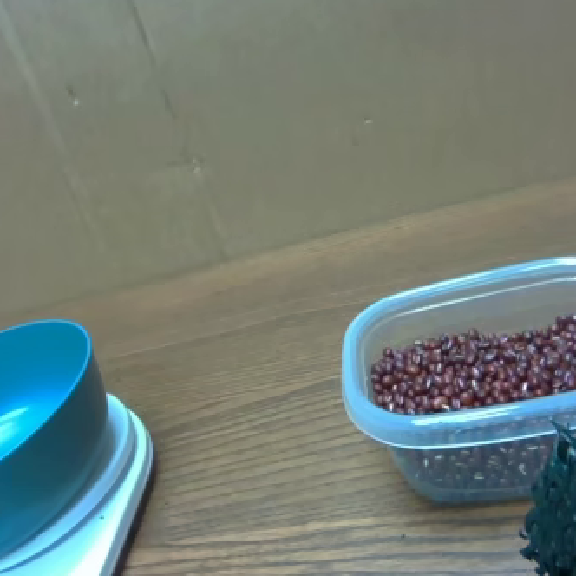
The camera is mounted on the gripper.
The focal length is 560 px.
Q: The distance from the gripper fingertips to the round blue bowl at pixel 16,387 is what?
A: About 36.5 cm.
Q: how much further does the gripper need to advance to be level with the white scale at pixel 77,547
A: About 14.5 cm.
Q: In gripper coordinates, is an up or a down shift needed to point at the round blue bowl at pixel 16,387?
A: Down.
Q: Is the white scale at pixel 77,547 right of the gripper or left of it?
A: Left.
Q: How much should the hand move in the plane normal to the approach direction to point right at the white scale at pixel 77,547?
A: Left by 10.9 cm, down by 20.3 cm.
